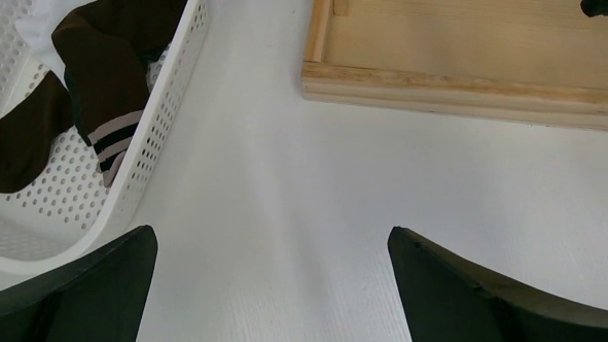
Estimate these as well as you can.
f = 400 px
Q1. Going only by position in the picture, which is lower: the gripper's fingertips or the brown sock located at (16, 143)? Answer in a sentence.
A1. In the picture, the gripper's fingertips appear lower than the brown sock located at (16, 143).

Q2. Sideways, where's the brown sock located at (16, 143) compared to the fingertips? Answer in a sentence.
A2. I'd say 28.2 centimeters left.

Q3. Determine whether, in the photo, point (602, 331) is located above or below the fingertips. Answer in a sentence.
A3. In the photo, point (602, 331) is below the fingertips.

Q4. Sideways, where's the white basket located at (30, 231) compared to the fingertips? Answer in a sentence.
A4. I'd say 25.6 centimeters left.

